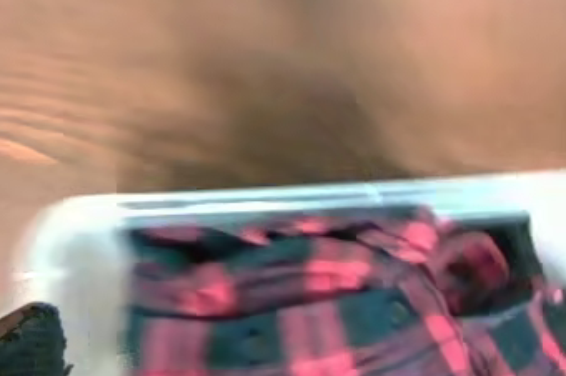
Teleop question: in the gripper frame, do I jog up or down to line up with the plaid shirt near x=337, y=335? Move down.
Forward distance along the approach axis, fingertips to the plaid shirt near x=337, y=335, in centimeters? 11.5 cm forward.
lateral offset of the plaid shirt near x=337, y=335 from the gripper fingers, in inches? Close to 0.6 in right.
